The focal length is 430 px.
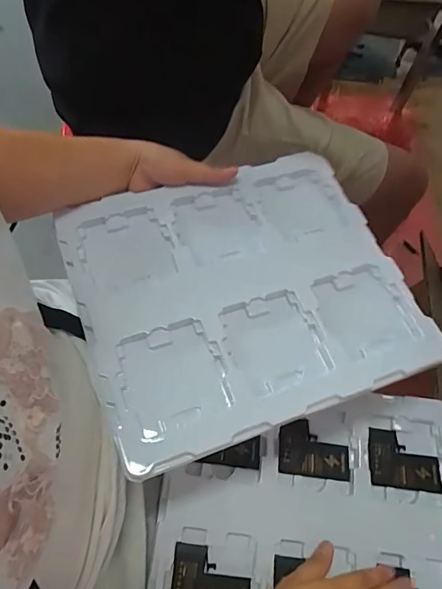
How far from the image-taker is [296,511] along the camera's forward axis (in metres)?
0.44

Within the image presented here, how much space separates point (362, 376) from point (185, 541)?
24.1 centimetres

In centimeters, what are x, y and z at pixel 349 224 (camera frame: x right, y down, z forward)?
(14.0, -7.5, 47.8)

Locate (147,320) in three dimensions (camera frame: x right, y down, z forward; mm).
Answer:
(-68, 24, 388)

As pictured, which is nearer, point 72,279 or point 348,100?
point 72,279

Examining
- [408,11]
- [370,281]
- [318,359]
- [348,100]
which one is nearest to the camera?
[318,359]

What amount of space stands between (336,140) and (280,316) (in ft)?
1.17

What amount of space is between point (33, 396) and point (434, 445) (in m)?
0.43

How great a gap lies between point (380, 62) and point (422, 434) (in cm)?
152.1

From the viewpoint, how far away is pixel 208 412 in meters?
0.36

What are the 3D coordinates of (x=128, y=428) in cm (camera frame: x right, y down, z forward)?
(-7.7, 11.2, 35.0)

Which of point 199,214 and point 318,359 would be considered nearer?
point 318,359

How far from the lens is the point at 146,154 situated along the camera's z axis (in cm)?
45.2

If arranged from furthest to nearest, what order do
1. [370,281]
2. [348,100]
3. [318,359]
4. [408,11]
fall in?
[348,100] → [408,11] → [370,281] → [318,359]

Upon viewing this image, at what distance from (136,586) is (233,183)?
1.386ft

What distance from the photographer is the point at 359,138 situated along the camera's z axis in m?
0.66

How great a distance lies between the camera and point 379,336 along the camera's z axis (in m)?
0.42

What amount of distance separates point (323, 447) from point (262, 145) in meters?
0.39

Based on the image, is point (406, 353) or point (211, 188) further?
point (211, 188)

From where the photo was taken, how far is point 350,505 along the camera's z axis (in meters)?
0.45

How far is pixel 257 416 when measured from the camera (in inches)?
14.15

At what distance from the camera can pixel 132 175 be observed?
45.3 cm

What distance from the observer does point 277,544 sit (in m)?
0.43
